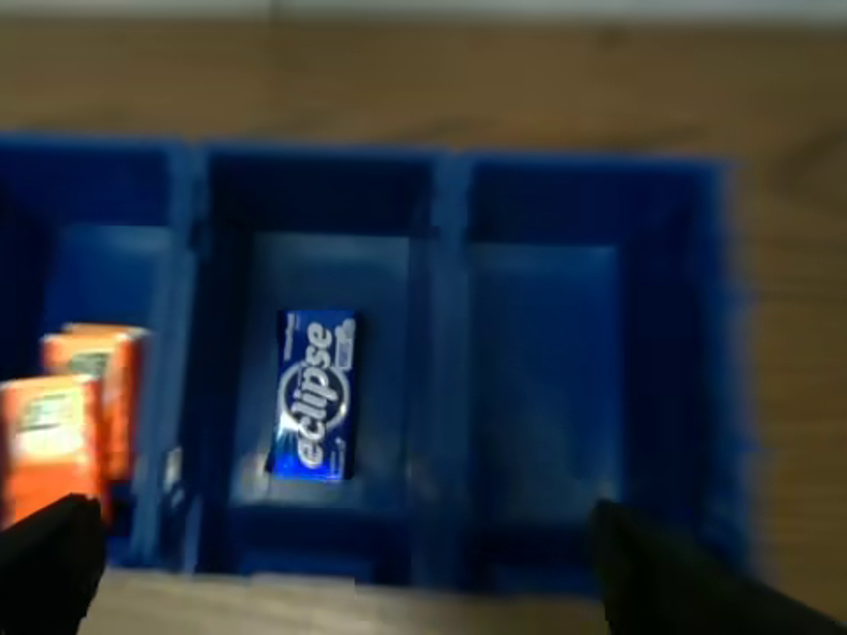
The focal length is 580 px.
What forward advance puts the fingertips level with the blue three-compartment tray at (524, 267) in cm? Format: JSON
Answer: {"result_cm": 19.5}
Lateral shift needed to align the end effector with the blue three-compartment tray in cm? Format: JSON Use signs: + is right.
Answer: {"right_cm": 8.2}
